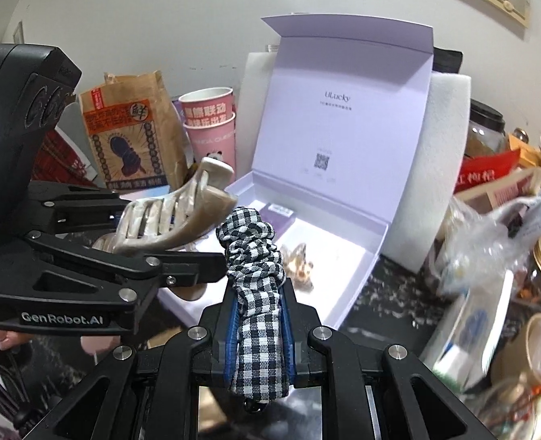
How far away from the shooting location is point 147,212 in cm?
12.9

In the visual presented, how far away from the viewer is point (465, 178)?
0.804 ft

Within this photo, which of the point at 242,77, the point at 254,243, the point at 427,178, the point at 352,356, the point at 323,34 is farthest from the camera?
the point at 242,77

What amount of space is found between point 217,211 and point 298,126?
26.3 centimetres

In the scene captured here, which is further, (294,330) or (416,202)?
(416,202)

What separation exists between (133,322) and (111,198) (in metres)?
0.11

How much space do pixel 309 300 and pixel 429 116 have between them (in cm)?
25.9

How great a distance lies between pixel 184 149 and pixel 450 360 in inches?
21.17

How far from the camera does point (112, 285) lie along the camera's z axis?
0.08 m

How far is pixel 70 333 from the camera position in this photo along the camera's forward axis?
0.06 metres

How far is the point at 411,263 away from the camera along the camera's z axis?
0.28 metres

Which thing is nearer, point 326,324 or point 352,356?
point 352,356

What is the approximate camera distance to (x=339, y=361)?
0.215 feet

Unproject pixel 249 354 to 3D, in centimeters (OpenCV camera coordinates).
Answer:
(-0.8, 5.2, 8.6)

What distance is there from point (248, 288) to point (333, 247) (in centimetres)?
25.4

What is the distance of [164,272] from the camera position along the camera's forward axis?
4.28 inches

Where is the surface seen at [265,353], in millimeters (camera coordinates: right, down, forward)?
(-2, 51, 86)

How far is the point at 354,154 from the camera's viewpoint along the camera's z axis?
0.29m

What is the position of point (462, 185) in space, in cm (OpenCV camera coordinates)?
(25.7, -4.6, 25.6)

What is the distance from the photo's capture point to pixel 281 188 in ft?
1.21

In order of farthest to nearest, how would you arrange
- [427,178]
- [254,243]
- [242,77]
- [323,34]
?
[242,77]
[323,34]
[427,178]
[254,243]

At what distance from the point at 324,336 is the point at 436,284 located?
0.817 feet

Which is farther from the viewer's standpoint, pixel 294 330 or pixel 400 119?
pixel 400 119
